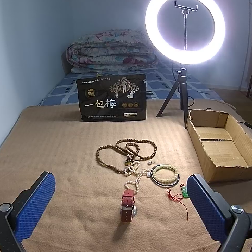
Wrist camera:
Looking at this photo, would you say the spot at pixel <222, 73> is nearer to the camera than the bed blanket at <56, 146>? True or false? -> false
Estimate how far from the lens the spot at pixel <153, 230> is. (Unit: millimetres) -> 249 millimetres
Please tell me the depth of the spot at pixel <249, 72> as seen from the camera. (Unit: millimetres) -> 1709 millimetres
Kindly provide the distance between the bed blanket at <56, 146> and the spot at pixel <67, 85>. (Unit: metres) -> 0.640 metres
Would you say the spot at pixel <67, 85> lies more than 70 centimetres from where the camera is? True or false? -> true
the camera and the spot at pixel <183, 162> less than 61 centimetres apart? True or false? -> true
